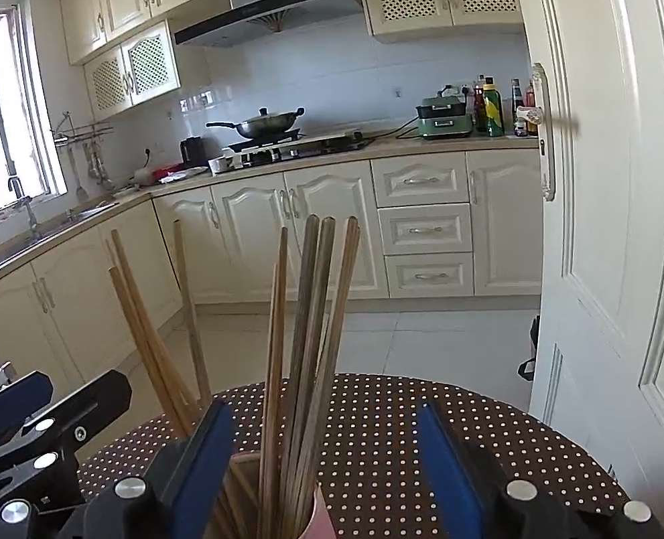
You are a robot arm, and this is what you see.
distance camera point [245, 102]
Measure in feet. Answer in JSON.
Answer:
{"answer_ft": 7.4}
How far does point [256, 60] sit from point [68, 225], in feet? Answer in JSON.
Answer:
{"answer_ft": 4.4}
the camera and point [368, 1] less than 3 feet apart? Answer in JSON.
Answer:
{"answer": false}
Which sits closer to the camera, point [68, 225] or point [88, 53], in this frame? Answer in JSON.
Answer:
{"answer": "point [68, 225]"}
